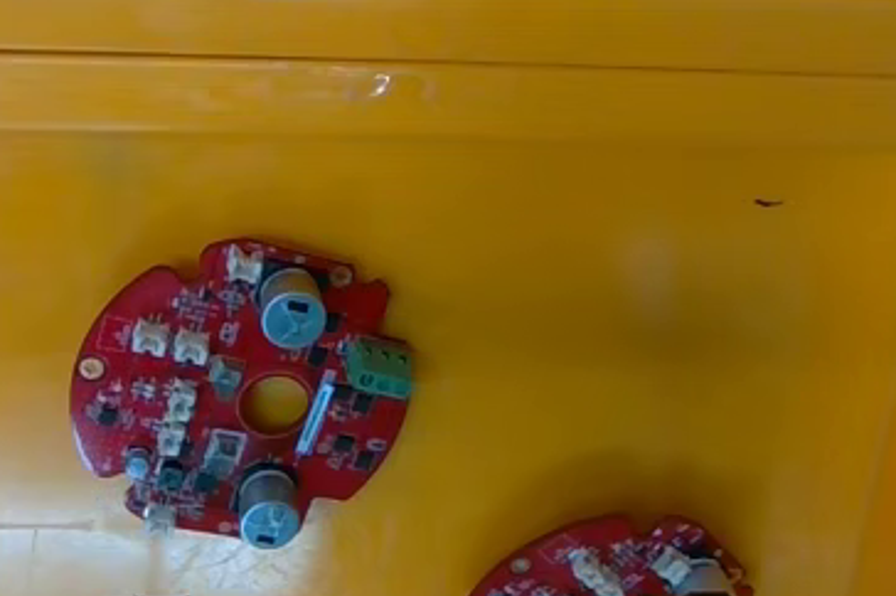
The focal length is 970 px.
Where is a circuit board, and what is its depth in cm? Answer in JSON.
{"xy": [168, 382], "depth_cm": 25.7}
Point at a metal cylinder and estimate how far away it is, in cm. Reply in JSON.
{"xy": [267, 508], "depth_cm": 26.2}
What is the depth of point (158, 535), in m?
0.288
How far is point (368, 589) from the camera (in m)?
0.298
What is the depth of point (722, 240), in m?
0.269
